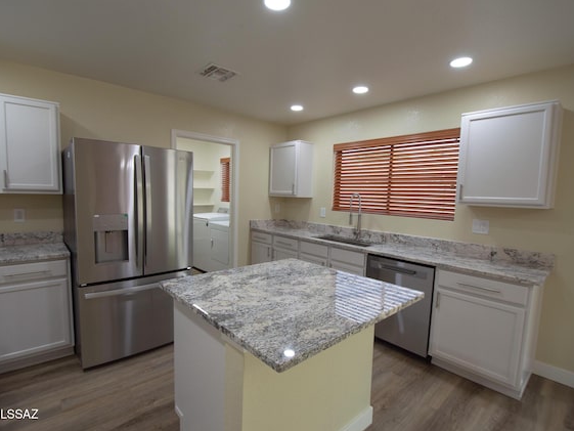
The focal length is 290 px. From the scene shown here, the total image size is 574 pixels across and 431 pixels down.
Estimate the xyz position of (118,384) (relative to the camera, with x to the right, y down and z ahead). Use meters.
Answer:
(-1.26, 1.26, 2.11)

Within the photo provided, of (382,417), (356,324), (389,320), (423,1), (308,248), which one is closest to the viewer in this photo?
(356,324)

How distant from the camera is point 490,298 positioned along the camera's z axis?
218 cm

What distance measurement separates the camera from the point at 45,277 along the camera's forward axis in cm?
221

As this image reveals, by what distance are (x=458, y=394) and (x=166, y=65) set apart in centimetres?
343

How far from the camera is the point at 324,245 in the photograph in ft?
10.6

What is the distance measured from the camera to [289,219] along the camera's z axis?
444 cm

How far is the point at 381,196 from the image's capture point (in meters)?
3.45

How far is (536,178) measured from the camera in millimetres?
2216

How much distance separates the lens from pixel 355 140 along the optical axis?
362cm

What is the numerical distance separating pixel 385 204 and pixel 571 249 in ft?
5.14

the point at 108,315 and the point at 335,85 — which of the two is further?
the point at 335,85

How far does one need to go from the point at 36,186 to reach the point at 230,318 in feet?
7.37

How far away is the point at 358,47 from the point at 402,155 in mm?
1523

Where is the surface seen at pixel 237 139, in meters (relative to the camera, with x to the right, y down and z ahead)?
(-0.67, -1.02, 3.90)

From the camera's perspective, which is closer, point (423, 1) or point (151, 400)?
point (423, 1)

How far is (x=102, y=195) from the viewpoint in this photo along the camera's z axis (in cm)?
222

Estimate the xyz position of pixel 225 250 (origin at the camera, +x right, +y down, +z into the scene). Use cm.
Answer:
(-90, 50, 418)

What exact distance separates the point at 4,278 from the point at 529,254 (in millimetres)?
4064

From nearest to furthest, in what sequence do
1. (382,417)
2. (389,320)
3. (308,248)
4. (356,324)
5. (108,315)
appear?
1. (356,324)
2. (382,417)
3. (108,315)
4. (389,320)
5. (308,248)

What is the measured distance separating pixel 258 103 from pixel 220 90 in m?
0.55

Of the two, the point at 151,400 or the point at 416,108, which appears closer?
the point at 151,400

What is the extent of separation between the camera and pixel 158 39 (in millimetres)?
1966
